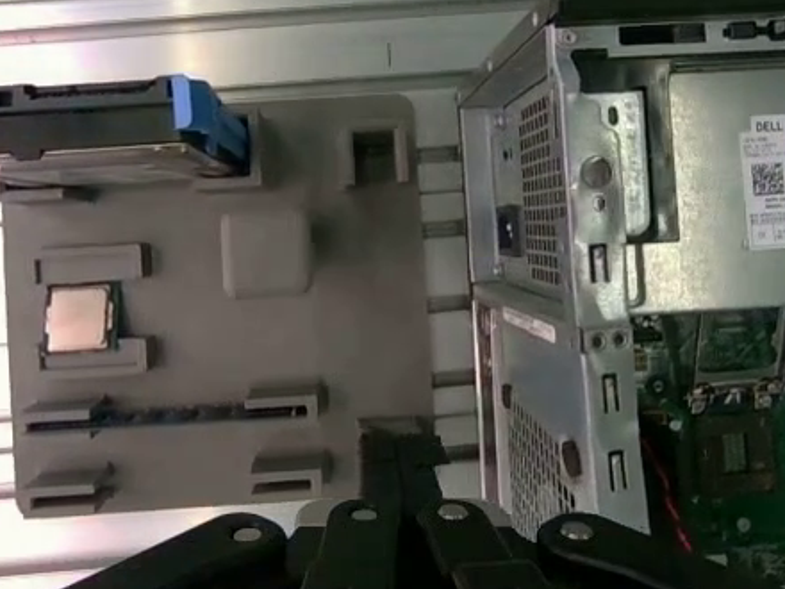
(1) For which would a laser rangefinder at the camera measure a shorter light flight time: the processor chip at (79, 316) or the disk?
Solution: the disk
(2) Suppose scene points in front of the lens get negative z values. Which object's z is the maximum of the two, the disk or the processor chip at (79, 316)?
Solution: the disk
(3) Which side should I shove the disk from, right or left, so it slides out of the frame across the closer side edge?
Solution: right
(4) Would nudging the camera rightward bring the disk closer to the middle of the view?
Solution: no
